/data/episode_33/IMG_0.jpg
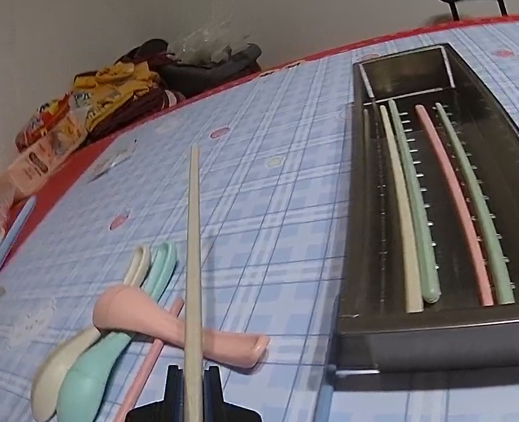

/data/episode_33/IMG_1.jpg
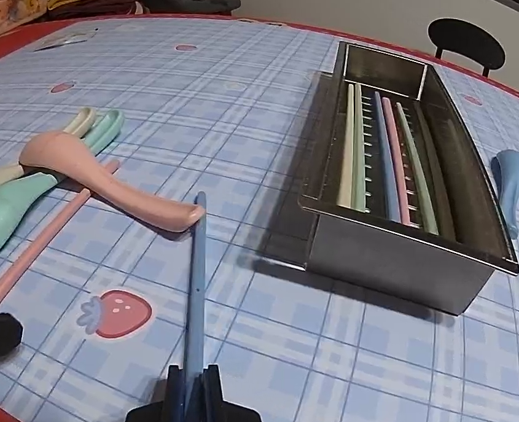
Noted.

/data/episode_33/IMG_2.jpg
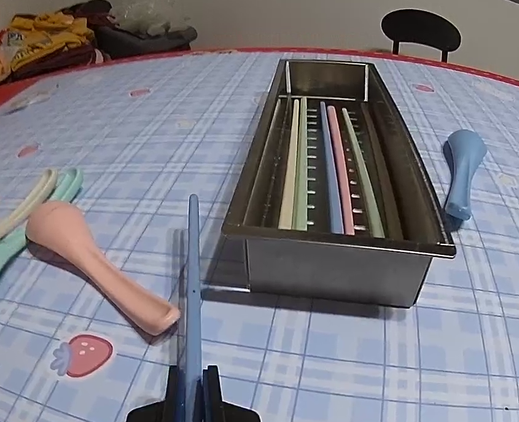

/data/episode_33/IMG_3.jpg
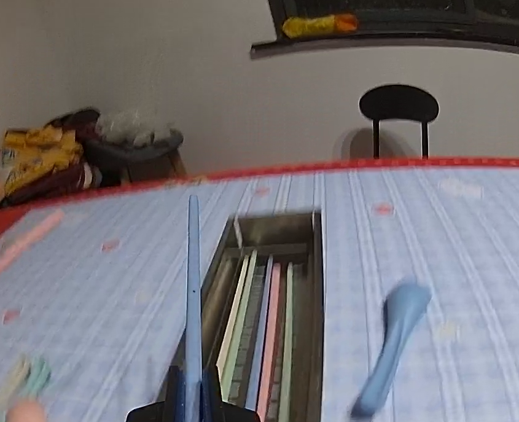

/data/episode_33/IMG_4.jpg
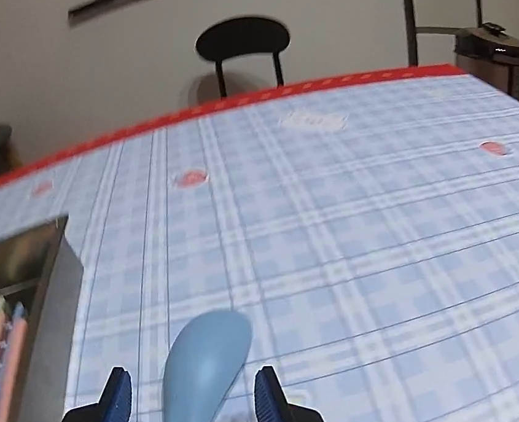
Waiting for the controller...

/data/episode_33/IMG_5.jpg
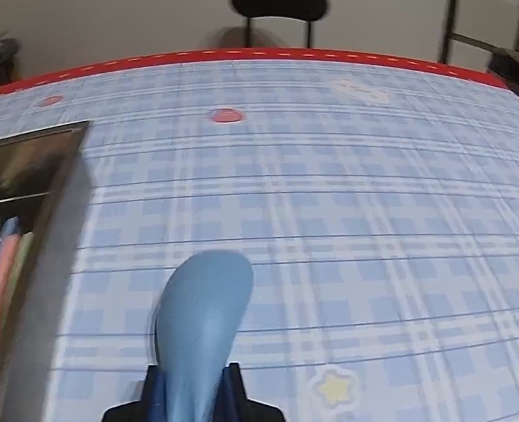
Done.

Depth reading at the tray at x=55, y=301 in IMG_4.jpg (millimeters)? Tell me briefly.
Somewhere near 173 mm.

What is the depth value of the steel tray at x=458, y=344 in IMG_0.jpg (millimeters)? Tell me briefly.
That's 114 mm.

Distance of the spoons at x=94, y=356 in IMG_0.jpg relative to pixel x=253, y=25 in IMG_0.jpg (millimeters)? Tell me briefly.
Straight line: 1276 mm.

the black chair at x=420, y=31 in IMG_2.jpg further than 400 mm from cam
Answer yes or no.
Yes

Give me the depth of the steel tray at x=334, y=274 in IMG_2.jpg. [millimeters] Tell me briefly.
Somewhere near 160 mm.

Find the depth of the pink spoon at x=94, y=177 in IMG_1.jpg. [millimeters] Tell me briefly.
It's roughly 195 mm from the lens.

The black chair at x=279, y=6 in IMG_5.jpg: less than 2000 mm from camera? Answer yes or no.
Yes

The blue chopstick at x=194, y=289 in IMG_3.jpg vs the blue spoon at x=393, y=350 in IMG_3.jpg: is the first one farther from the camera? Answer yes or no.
No

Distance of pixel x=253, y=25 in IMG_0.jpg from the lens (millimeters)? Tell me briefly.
About 1227 mm from the camera.

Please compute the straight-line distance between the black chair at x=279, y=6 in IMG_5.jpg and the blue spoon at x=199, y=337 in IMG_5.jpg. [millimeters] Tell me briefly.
I get 933 mm.

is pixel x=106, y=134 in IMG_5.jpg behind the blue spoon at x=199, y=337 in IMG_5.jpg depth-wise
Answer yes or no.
Yes

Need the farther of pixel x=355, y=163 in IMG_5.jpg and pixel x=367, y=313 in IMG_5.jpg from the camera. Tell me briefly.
The more distant is pixel x=355, y=163 in IMG_5.jpg.

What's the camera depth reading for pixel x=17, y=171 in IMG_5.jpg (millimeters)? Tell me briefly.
Roughly 191 mm from the viewpoint.

